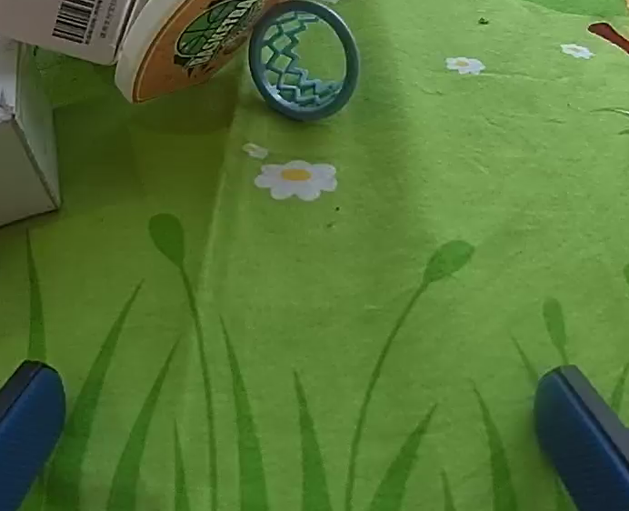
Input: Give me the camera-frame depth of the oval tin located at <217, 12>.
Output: 12.6 cm.
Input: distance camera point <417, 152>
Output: 15.2 cm.
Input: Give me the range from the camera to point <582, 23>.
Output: 19.5 cm.
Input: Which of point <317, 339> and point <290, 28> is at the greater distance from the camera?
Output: Point <290, 28>.
